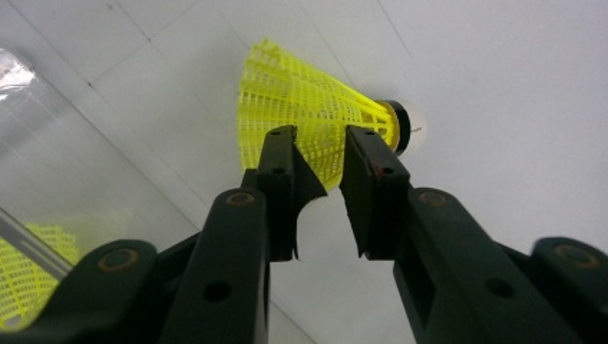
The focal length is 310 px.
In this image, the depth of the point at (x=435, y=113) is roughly 16 cm.
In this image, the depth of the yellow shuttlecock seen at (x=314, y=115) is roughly 11 cm.
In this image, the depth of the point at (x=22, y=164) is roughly 13 cm.
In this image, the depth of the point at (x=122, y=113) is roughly 13 cm.
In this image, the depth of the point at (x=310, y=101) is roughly 11 cm.
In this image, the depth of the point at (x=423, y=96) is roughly 16 cm.
